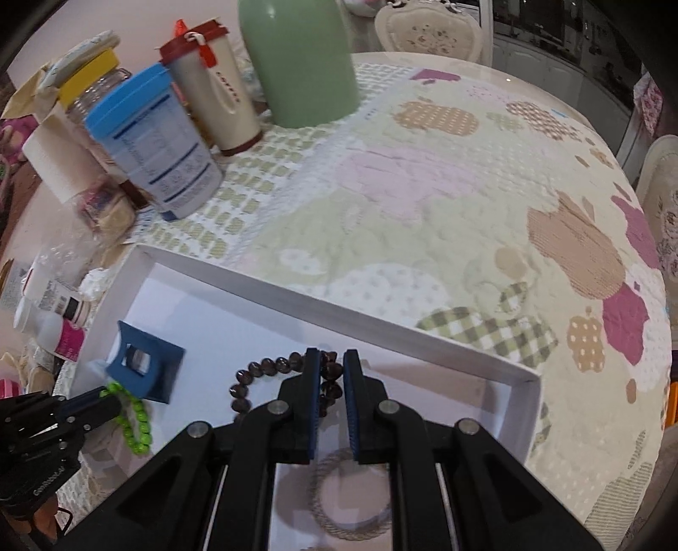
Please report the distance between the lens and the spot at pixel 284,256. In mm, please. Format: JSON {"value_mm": 197}
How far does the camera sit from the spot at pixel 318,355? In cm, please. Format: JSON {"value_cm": 11.2}
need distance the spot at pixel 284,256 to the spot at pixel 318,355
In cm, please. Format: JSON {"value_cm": 10.5}
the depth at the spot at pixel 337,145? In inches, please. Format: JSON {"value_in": 10.0}
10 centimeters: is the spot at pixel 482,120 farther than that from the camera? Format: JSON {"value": true}
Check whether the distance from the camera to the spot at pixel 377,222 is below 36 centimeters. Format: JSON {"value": true}
